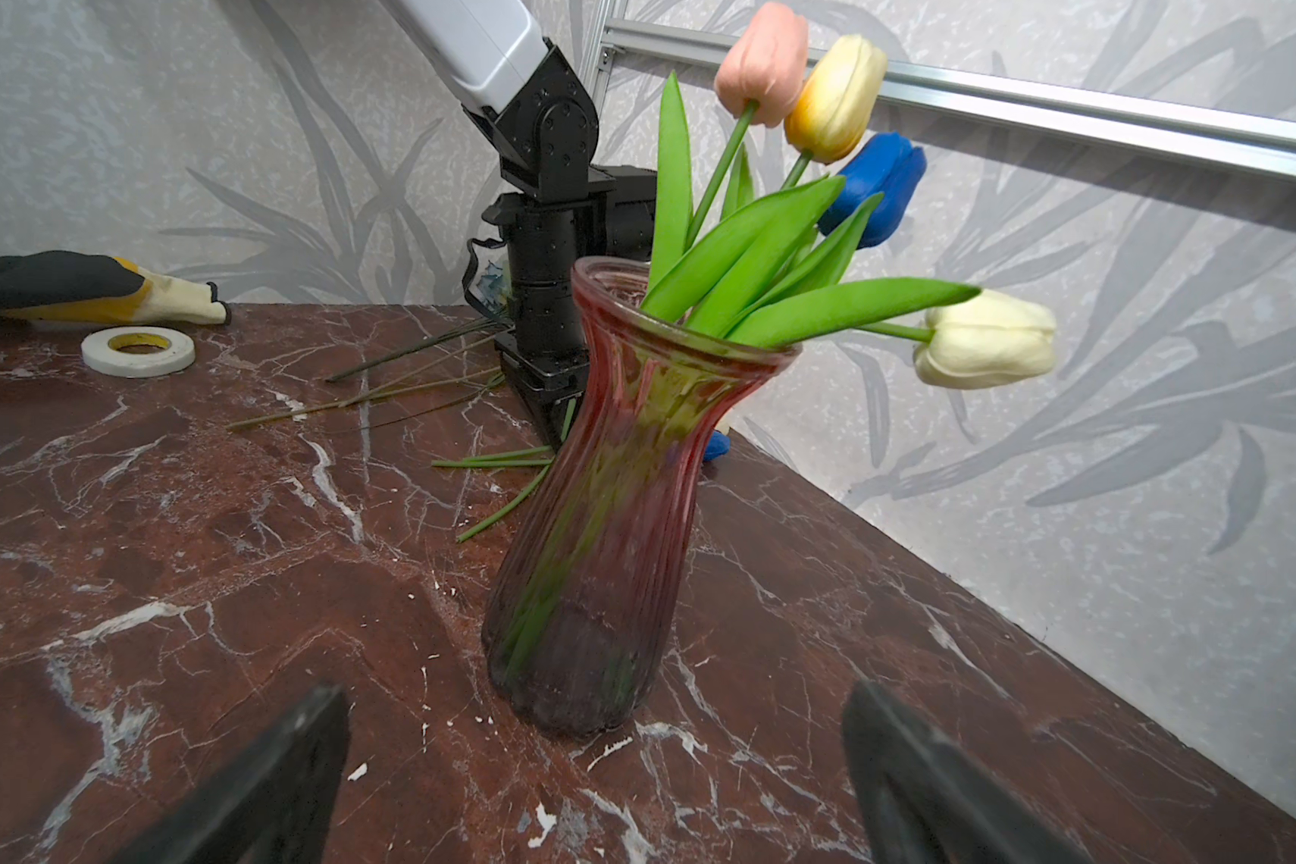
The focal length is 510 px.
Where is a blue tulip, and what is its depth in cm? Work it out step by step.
Location: (890, 164)
Endpoints: (839, 173), (907, 206)
Span in pixels = √((907 - 839)² + (206 - 173)²) = 76 px
Real span ≈ 3.1 cm
Distance from the camera = focal length × real span / span in pixels = 510 × 3.1 / 76 = 20.8 cm
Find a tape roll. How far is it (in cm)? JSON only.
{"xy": [172, 357], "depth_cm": 44.0}
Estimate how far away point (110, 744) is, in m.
0.22
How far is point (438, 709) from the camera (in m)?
0.27
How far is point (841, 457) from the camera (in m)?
0.62
